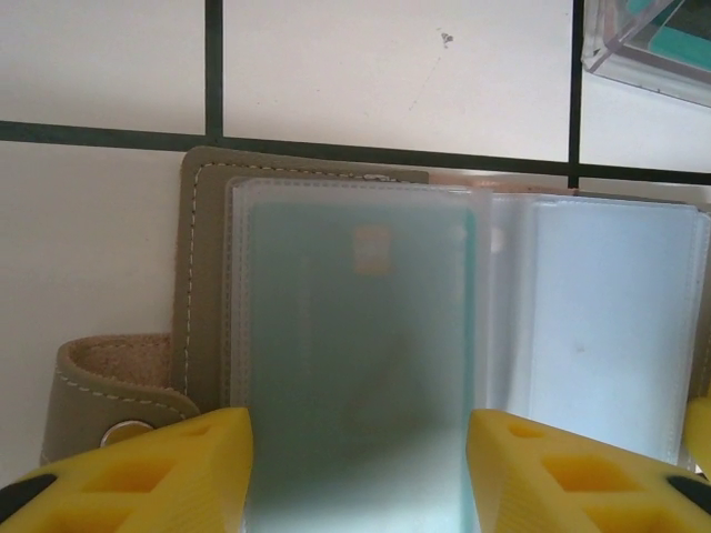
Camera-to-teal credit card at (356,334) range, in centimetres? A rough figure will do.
Approximately 10 cm
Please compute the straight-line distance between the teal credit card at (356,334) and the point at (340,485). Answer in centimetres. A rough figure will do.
Approximately 4 cm
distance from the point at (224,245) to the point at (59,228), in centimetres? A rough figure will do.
Approximately 3 cm
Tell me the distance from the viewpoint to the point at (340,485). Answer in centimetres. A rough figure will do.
Approximately 10 cm
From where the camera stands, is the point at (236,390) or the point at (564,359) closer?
The point at (236,390)
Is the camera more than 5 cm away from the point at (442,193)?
Yes
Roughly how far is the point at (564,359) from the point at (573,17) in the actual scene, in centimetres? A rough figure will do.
Approximately 10 cm
